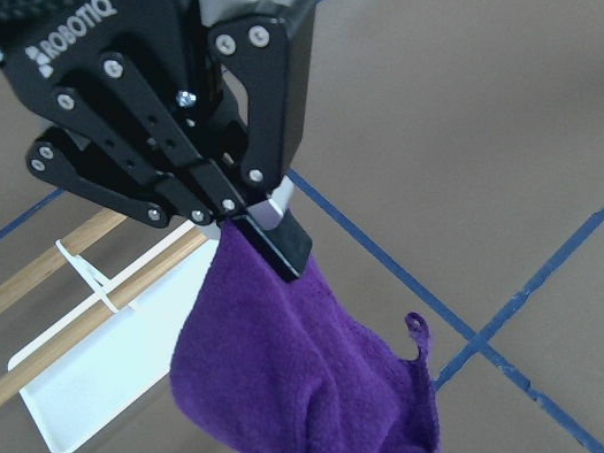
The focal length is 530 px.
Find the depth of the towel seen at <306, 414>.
7 inches
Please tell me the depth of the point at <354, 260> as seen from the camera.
19 inches
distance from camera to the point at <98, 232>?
17 inches
